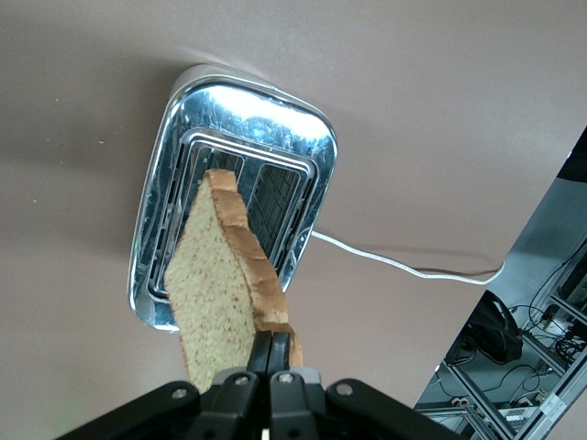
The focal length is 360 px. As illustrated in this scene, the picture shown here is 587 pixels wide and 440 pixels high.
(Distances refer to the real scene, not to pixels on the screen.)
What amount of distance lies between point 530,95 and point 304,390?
0.622 meters

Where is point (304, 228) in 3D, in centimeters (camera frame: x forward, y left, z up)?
(33.6, -0.8, -0.7)

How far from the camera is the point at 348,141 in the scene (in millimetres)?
504

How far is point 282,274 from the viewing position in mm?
355

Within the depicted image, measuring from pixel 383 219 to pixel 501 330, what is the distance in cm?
110.5

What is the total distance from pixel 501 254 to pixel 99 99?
0.721 meters

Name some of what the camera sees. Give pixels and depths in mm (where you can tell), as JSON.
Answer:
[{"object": "bread", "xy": [225, 289], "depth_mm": 187}, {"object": "white cord", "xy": [403, 266]}, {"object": "toaster", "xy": [255, 152], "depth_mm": 287}]

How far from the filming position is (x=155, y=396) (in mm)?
108

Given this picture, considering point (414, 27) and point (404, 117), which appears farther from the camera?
point (404, 117)

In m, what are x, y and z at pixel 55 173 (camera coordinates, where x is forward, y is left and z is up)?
(0.419, 0.286, 0.057)

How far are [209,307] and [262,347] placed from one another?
0.065 meters

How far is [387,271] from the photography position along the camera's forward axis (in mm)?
634

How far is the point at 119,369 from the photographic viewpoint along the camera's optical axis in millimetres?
573

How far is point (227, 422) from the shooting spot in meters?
0.089

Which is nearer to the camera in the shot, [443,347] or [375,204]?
[375,204]

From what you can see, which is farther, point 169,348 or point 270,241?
point 169,348

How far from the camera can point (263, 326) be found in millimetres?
158

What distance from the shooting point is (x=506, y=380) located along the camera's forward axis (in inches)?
96.64
